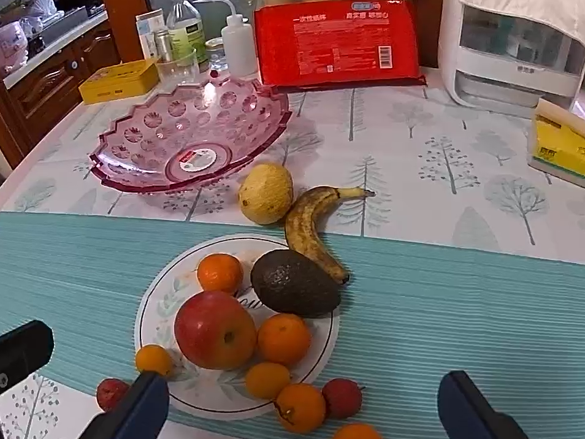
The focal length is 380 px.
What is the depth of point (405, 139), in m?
0.514
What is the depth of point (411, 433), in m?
0.279
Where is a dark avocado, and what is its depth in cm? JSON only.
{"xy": [294, 282], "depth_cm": 32.8}
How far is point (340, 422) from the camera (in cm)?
29.1
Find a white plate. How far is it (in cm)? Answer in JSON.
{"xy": [161, 300], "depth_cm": 37.4}
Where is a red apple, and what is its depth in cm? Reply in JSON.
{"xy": [214, 330], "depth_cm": 28.8}
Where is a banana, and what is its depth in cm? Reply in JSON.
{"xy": [309, 231], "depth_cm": 37.9}
